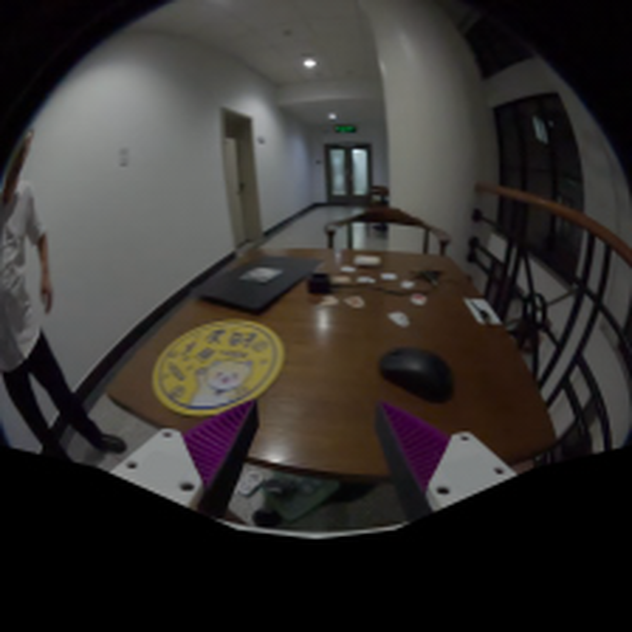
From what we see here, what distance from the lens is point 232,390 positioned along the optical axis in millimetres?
312

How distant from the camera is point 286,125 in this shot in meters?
3.87

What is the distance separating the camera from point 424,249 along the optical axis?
1.33 metres

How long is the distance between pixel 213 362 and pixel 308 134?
6.82 m

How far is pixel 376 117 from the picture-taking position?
4.24 m

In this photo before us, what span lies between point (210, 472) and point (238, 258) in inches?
132.16

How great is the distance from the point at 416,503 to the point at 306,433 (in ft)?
0.68

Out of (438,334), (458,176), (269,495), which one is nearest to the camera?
(438,334)

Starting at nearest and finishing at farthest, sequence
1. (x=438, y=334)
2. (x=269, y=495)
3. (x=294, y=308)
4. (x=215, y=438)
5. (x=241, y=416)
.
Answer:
(x=215, y=438)
(x=241, y=416)
(x=438, y=334)
(x=294, y=308)
(x=269, y=495)

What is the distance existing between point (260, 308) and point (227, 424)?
1.311 ft

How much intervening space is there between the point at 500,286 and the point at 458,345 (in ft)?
3.31

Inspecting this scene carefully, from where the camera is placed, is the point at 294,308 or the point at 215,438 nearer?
the point at 215,438

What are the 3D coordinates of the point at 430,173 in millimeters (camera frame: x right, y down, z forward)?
(725, -901, 1258)

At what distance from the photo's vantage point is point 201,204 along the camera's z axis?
7.313 ft

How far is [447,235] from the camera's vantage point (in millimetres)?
1040

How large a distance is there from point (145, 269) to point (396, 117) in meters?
2.28

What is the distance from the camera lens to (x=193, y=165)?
1.92 meters

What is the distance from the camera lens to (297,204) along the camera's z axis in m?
5.20

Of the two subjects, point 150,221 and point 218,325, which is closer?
point 218,325

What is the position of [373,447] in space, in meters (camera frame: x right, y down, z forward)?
(0.062, 0.142, 0.234)

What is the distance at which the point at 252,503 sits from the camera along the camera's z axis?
740mm

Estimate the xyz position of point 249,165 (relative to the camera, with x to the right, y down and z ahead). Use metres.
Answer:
(-0.996, -2.241, 3.099)

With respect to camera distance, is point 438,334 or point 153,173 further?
point 153,173
